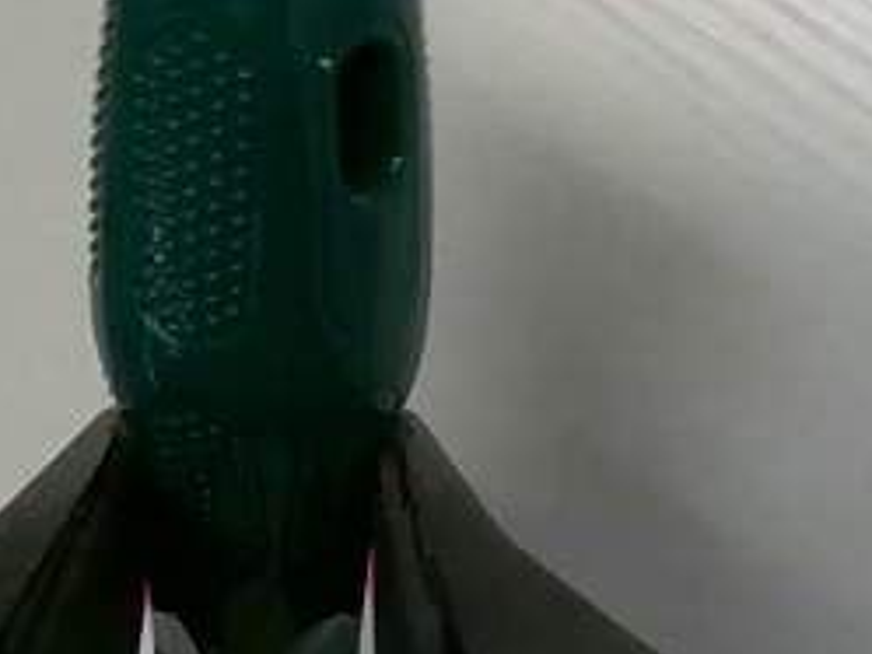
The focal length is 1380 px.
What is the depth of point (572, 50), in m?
0.228
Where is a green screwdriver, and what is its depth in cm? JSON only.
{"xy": [264, 127], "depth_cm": 11.4}
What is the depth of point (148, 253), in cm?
12.2
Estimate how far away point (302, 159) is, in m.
0.116
